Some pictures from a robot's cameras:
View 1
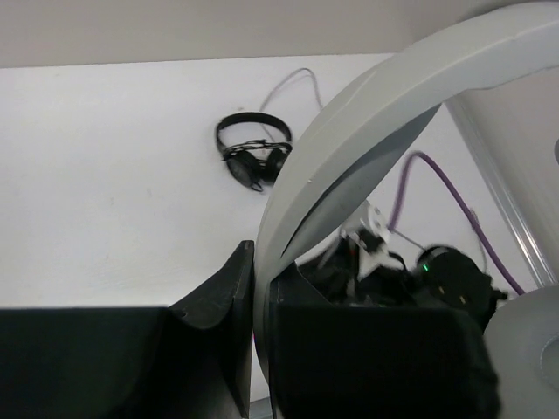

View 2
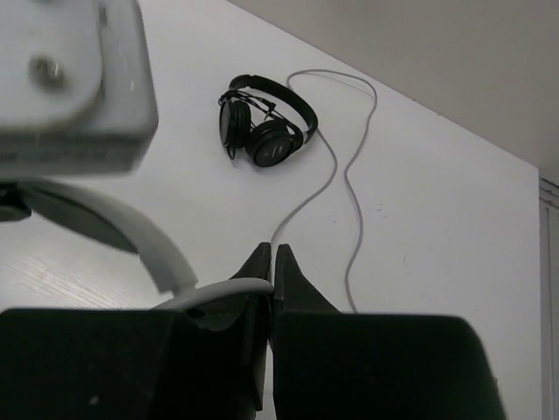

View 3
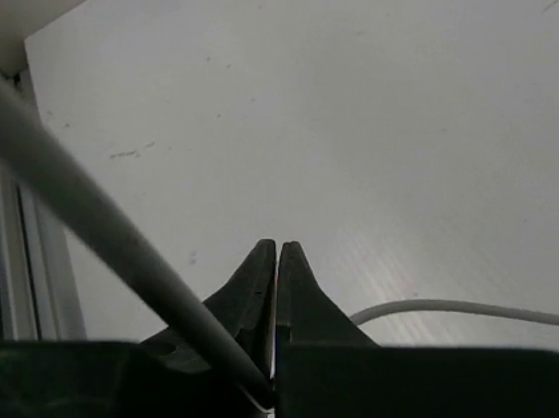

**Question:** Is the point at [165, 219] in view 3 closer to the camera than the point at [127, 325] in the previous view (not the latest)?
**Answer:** no

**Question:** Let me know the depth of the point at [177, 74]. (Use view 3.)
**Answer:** 45.0 centimeters

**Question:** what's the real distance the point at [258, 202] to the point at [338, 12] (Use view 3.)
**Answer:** 18.3 centimeters

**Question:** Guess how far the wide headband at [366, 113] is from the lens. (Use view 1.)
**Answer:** 8.0 centimeters

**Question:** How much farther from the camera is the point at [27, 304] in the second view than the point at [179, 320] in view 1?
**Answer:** 31.1 centimeters

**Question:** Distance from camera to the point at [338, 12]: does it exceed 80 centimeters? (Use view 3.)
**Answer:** no

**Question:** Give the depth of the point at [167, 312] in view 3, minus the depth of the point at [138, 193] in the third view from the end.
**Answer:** -55.3 centimeters

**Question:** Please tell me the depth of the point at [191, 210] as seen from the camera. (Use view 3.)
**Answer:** 36.4 centimeters

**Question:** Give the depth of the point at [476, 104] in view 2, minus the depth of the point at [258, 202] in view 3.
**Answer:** 29.5 centimeters

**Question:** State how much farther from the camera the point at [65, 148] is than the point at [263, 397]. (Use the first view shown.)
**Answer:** 55.5 centimeters

